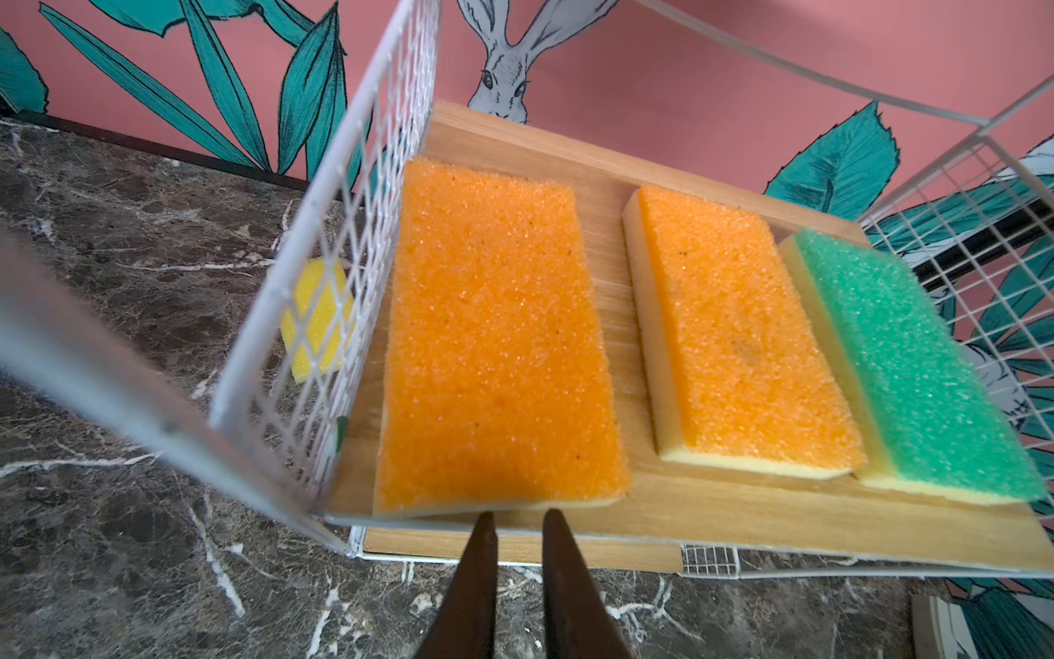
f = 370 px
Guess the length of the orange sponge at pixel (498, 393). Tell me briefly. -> Roughly 11.3 cm at its longest.
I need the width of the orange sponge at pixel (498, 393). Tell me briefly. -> Around 6.6 cm across.
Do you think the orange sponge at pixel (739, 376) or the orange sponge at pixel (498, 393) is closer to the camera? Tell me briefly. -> It's the orange sponge at pixel (498, 393).
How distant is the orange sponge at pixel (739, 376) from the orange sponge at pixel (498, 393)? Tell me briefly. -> I get 8.7 cm.
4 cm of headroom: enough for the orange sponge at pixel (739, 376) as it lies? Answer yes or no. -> Yes
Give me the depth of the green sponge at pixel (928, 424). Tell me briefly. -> That's 14.3 cm.
